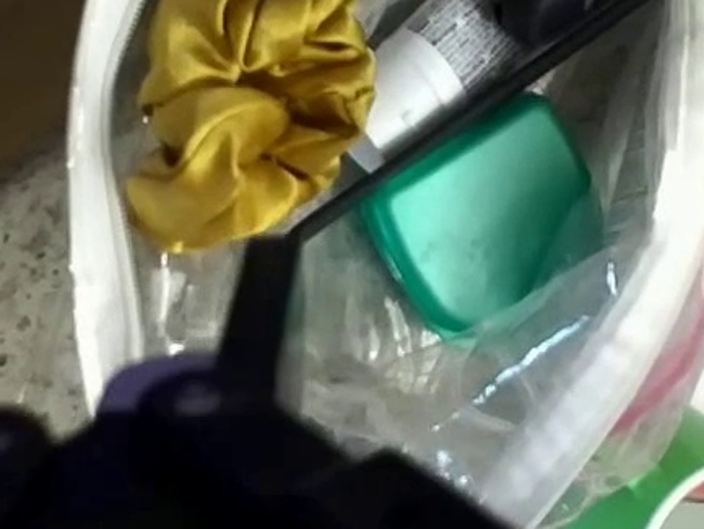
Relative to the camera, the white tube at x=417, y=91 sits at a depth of 39.2 centimeters.
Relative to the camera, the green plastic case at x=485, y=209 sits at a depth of 41.9 centimeters.
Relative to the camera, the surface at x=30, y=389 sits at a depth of 41.9 centimeters.
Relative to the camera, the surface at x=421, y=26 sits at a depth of 39.6 centimeters.
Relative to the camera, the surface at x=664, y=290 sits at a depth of 26.6 centimeters.
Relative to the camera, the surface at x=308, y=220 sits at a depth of 38.5 centimeters.
